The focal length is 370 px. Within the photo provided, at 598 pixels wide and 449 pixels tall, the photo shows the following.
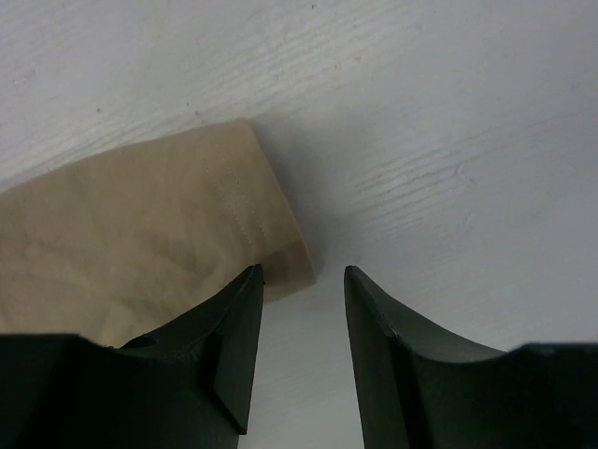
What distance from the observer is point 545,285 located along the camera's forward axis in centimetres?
18.3

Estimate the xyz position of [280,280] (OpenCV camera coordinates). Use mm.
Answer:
(-12, 23, 174)

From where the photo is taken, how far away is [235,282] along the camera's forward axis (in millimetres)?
122

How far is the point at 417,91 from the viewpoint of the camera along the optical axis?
0.158 m

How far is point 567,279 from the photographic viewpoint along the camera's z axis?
0.597 feet

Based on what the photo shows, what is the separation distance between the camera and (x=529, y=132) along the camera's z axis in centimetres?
16.2

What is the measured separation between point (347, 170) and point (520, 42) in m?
0.089

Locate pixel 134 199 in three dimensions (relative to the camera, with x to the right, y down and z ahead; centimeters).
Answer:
(-7.5, -1.3, 15.9)

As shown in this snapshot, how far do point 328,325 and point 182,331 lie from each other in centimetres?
12.1

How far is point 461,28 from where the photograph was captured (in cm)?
15.0

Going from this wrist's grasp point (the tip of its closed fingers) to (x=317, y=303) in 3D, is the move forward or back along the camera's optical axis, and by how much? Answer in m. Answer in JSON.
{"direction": "forward", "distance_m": 0.040}

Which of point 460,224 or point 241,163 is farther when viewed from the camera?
point 460,224

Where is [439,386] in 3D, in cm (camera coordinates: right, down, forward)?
(1.8, 2.1, 4.9)

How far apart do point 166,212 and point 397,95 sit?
11.2cm

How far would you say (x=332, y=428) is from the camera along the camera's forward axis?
213 mm

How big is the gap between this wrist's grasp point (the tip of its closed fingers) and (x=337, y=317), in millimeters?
53

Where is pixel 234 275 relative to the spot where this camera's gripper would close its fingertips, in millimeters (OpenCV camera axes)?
(-31, 3, 19)

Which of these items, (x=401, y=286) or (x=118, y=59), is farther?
(x=401, y=286)

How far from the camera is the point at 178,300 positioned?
0.170 m

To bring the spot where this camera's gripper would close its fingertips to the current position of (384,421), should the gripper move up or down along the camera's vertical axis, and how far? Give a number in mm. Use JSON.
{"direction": "down", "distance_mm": 23}

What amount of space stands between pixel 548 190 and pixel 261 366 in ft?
0.555

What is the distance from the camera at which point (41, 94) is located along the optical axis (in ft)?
0.530

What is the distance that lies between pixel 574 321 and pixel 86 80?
0.263 meters

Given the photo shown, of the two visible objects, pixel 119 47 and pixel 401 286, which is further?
pixel 401 286

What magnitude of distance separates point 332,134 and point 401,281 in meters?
0.080
